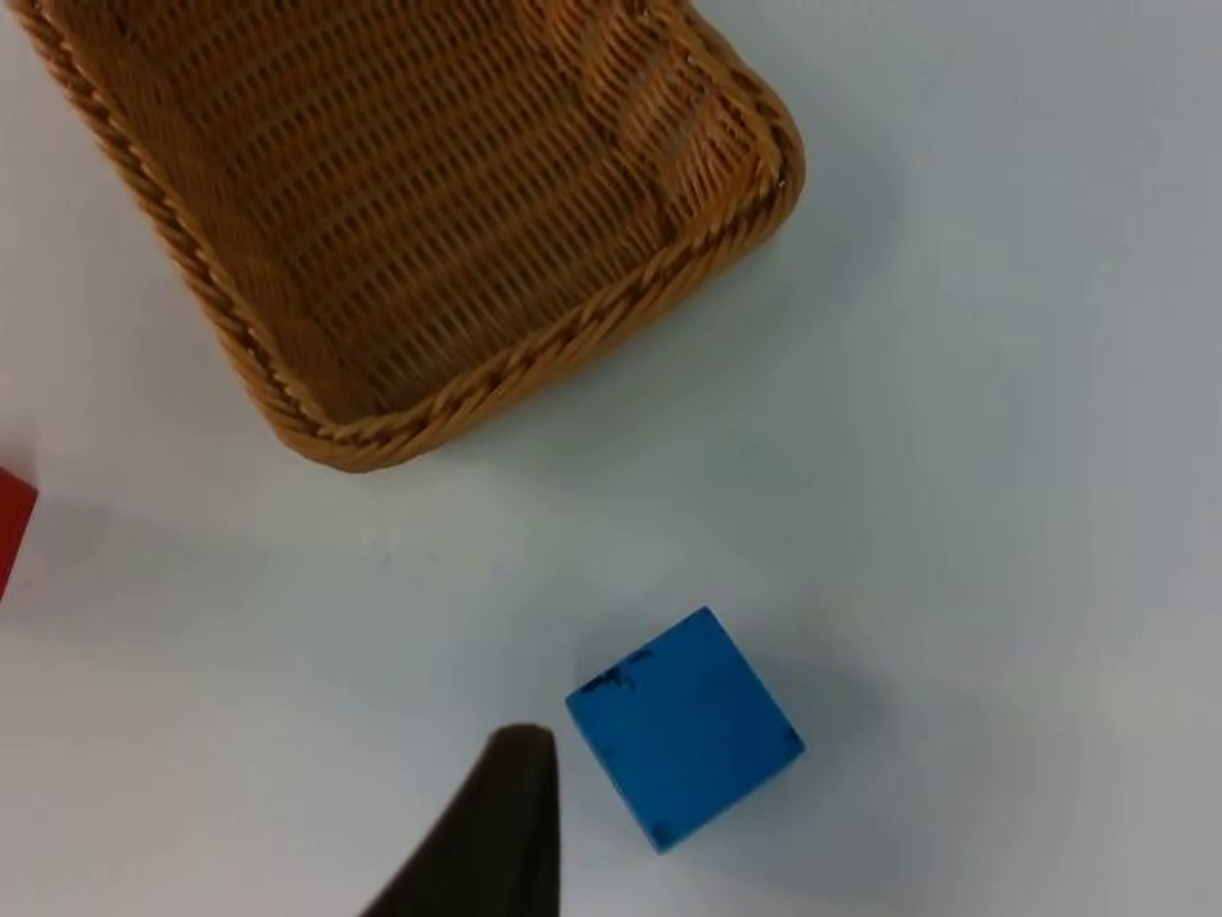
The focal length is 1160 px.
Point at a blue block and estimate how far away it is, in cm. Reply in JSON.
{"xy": [680, 725], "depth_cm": 32.6}
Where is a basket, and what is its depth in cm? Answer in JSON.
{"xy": [417, 205], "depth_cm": 42.7}
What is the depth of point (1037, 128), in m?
0.444
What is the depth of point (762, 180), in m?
0.371
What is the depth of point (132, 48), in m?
0.446
